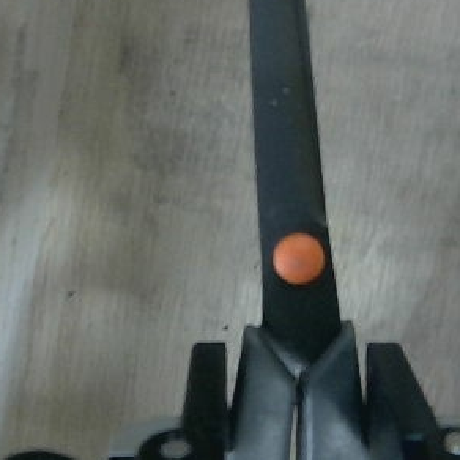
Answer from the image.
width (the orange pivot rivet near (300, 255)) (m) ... 0.010
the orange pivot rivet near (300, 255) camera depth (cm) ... 14.2
